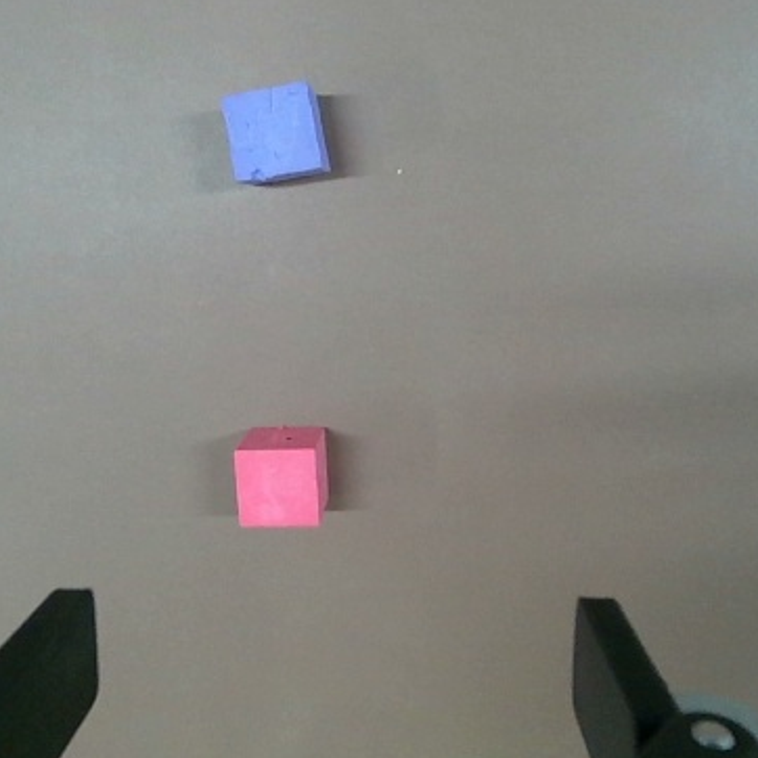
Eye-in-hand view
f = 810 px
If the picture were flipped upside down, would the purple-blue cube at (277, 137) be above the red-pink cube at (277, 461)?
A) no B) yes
A)
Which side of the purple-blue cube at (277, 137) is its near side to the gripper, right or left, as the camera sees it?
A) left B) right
B)
